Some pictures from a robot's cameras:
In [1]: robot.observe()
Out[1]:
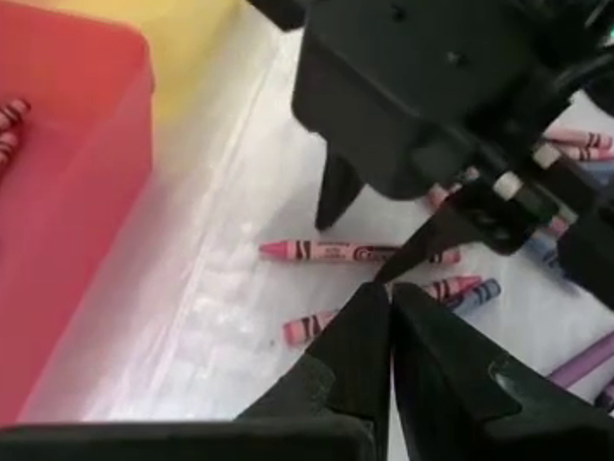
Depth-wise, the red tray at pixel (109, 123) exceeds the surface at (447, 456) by fourteen centimetres.
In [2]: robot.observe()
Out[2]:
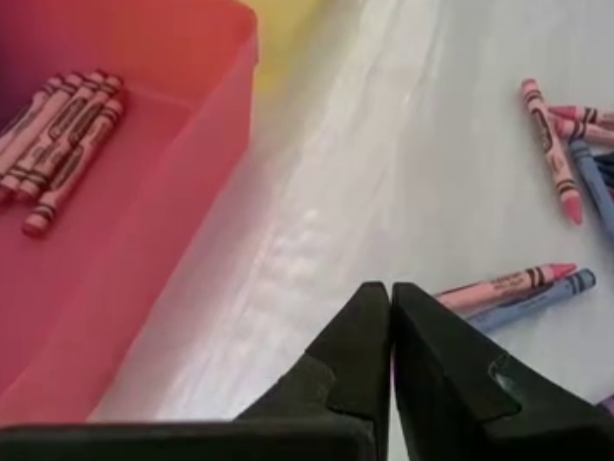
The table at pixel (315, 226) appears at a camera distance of twenty-six centimetres.
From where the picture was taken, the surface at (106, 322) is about nineteen centimetres away.
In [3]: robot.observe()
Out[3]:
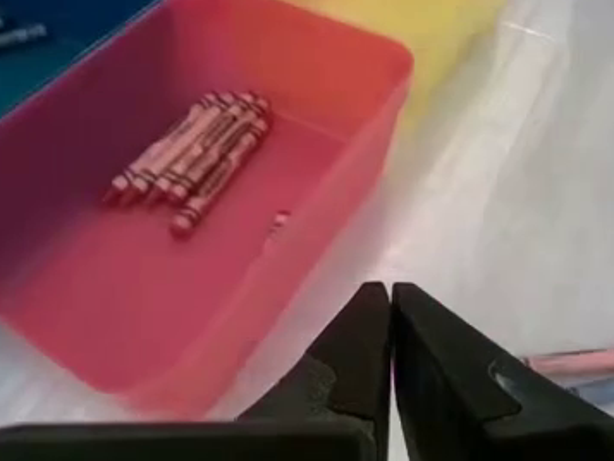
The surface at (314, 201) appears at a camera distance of twenty centimetres.
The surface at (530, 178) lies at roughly twenty-nine centimetres from the camera.
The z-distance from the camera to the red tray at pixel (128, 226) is twenty-seven centimetres.
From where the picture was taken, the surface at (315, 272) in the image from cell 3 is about twenty-six centimetres away.
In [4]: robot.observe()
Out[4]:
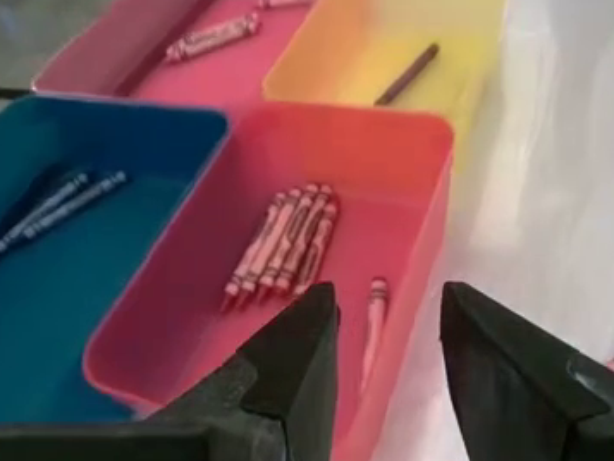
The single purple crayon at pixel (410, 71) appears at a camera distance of forty-two centimetres.
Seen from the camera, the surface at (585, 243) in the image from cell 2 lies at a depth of twenty-five centimetres.
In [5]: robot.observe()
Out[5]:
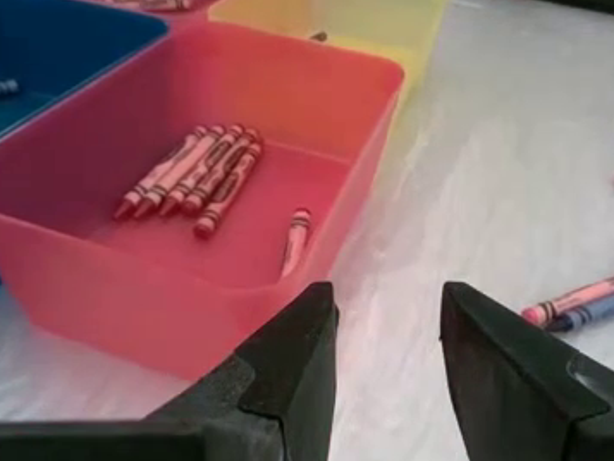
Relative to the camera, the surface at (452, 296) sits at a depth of ten centimetres.
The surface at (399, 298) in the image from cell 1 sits ten centimetres from the camera.
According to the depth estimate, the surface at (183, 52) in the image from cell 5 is thirty-one centimetres from the camera.
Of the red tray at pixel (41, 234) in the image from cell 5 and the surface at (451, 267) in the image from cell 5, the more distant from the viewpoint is the surface at (451, 267) in the image from cell 5.
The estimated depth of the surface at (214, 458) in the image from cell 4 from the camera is four centimetres.
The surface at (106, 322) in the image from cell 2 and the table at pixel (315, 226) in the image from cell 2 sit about ten centimetres from each other.
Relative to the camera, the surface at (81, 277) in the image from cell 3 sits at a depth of twenty-six centimetres.
